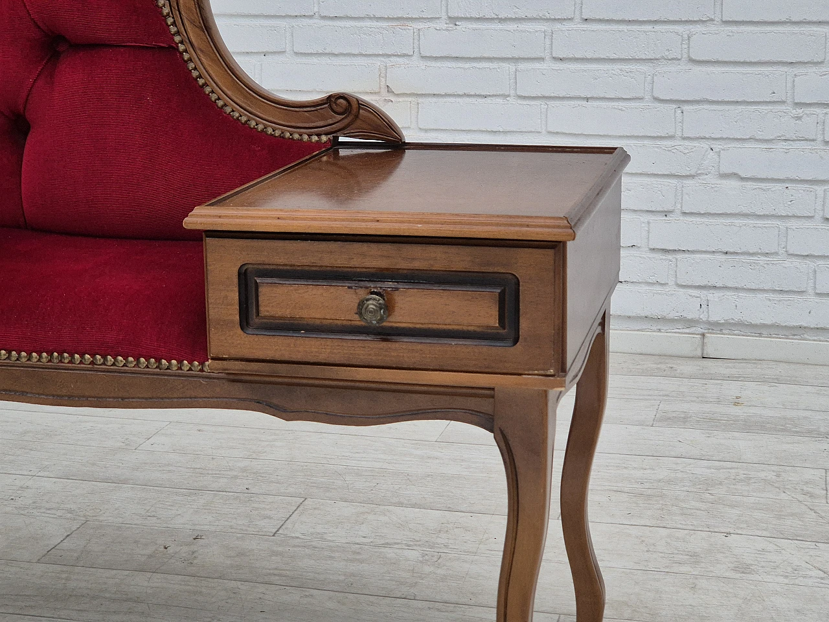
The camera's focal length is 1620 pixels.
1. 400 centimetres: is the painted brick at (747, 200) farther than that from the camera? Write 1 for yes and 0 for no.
0
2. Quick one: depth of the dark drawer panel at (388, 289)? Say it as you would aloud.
one hundred fifty centimetres
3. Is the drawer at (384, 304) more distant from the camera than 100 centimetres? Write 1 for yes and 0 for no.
1
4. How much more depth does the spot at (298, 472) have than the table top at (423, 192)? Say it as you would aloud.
eighty-seven centimetres
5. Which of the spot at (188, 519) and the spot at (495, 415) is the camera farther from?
the spot at (188, 519)
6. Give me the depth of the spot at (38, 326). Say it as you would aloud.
one hundred sixty-eight centimetres
